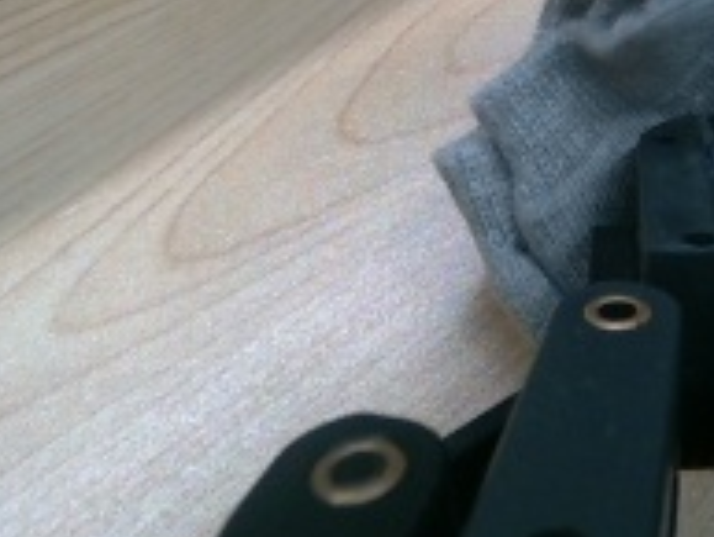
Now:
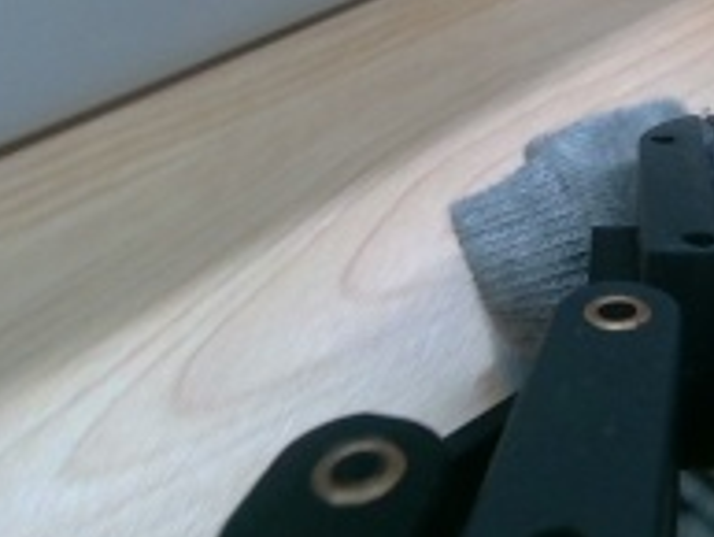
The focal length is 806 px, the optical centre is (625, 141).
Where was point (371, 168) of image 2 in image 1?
[362, 11]
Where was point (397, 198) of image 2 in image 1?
[392, 40]
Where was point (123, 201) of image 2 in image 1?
[96, 55]
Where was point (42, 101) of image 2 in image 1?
out of view
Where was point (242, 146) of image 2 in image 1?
out of view
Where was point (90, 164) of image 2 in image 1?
[57, 19]
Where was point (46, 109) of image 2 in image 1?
out of view
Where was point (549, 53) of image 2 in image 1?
out of view
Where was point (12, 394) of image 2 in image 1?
out of view
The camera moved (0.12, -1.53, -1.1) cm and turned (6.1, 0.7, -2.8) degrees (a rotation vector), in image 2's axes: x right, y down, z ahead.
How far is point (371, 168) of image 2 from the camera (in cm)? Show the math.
Same point in image 1: (362, 11)
Lens distortion: small
Without the rotation = (362, 11) rotated by (-6.1, -0.7, 2.8) degrees = (359, 85)
Disparity in y = 85 - 168 = -83 px
Pixels from centre = 85 - 141 = -56 px
Depth = (focal length * move down - pixels from centre * move ahead) / disparity = (806 * (-1.53) - (-56) * (-1.1)) / (-83) = (-1233.18 - 61.6) / (-83) = -1294.78 / (-83) = 15.6 cm
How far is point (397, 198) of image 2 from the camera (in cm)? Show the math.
Same point in image 1: (392, 40)
Lens distortion: small
Without the rotation = (392, 40) rotated by (-6.1, -0.7, 2.8) degrees = (386, 115)
Disparity in y = 115 - 198 = -83 px
Pixels from centre = 115 - 141 = -26 px
Depth = (focal length * move down - pixels from centre * move ahead) / disparity = (806 * (-1.53) - (-26) * (-1.1)) / (-83) = (-1233.18 - 28.6) / (-83) = -1261.78 / (-83) = 15.2 cm
